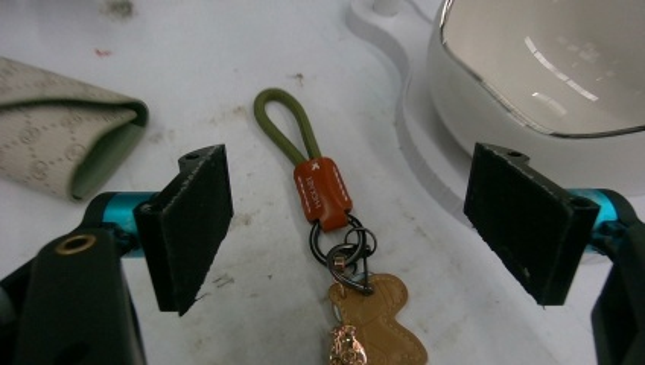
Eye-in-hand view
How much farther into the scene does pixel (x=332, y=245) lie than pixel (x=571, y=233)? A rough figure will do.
9 centimetres
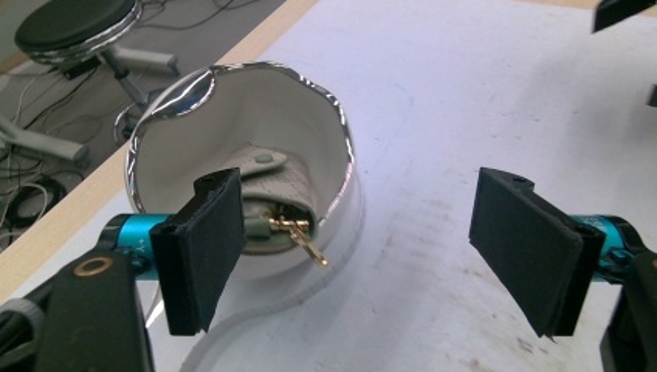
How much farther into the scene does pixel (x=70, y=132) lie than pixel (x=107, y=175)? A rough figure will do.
108 centimetres
